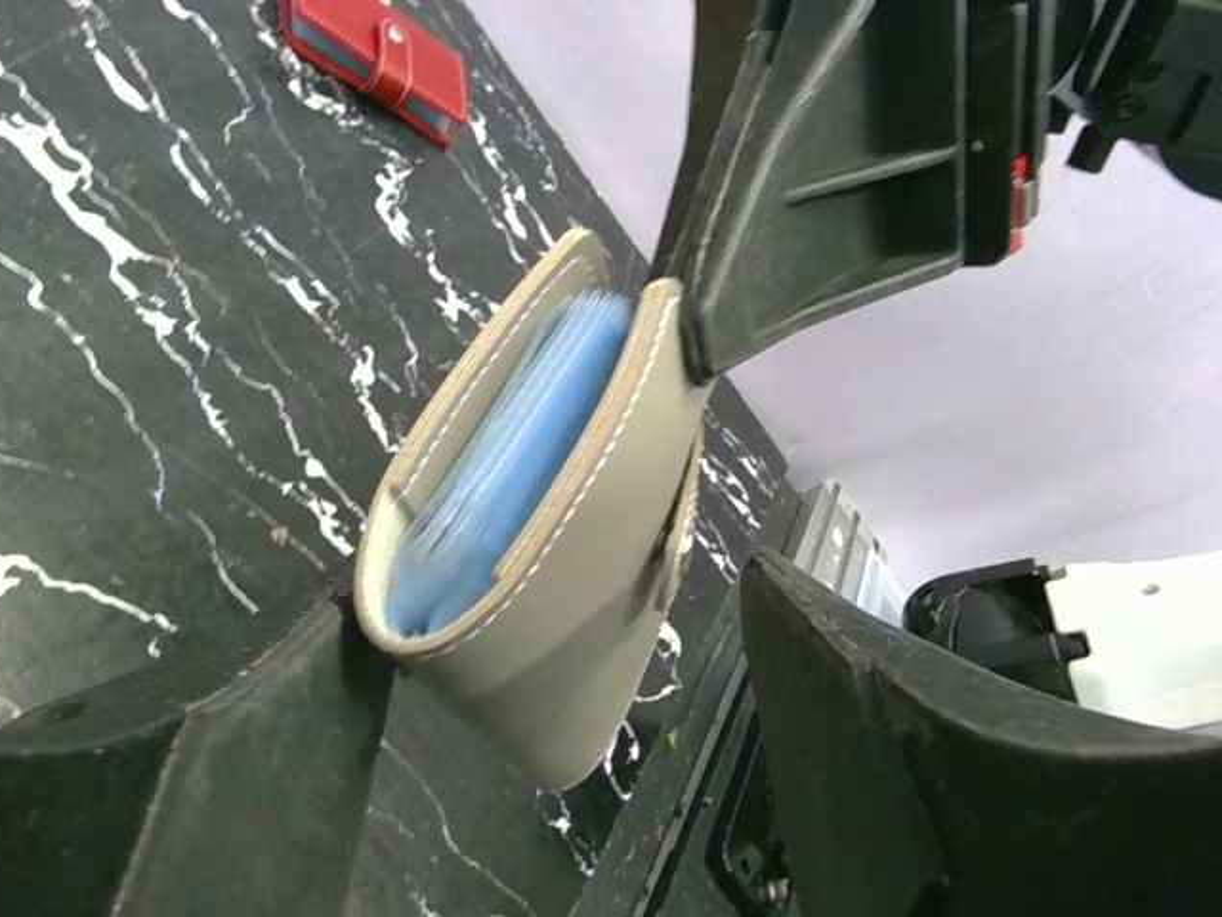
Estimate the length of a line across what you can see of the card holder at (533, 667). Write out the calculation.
Actual span ≈ 7.2 cm
Edges: (443, 702), (681, 290)
Apparent span = √((681 − 443)² + (702 − 290)²) = 476 px
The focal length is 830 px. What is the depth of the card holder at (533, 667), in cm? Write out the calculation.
Distance = focal length × actual span ÷ apparent span = 830 × 7.2 ÷ 476 = 12.6 cm
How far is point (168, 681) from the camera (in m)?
0.085
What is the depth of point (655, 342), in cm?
12.6
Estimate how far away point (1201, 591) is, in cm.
31.7
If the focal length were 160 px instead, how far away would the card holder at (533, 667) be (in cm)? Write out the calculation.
Distance = focal length × actual span ÷ apparent span = 160 × 7.2 ÷ 476 = 2.4 cm
